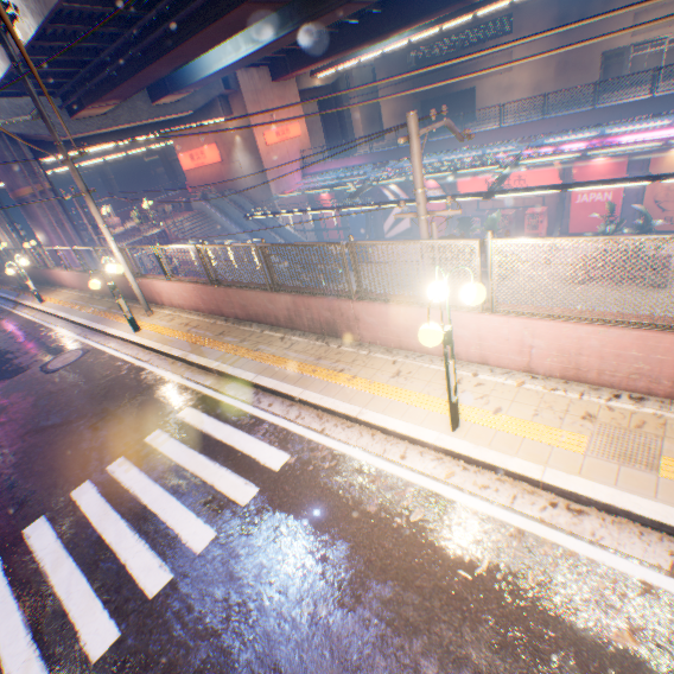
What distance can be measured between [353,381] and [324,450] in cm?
154

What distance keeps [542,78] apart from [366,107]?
2176cm

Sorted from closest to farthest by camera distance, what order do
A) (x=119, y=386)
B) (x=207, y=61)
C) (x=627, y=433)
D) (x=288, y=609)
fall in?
(x=288, y=609), (x=627, y=433), (x=119, y=386), (x=207, y=61)

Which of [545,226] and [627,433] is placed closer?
[627,433]

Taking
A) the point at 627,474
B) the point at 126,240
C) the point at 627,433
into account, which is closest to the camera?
the point at 627,474

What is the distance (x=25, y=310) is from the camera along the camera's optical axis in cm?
1912

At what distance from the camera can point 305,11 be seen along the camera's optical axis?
1663 cm

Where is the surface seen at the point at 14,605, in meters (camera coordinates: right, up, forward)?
(-4.34, -3.63, 4.82)

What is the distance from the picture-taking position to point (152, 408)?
8.29m

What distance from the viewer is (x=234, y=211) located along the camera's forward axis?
3444 cm

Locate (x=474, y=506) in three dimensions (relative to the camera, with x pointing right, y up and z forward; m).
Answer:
(1.69, -2.11, 4.70)

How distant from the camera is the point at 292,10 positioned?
16937 mm

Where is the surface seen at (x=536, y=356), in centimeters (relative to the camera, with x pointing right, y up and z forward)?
(307, -32, 597)

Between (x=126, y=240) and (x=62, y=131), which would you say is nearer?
(x=62, y=131)

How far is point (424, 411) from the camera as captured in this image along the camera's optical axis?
19.8 feet

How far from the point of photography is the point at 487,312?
20.3ft

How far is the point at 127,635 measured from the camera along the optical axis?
419 centimetres

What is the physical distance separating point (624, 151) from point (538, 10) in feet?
111

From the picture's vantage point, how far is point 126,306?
459 inches

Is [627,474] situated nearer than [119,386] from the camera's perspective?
Yes

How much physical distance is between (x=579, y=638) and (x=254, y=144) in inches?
1402

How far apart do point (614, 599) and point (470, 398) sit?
9.66 feet

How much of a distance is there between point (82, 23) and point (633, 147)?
20469 millimetres
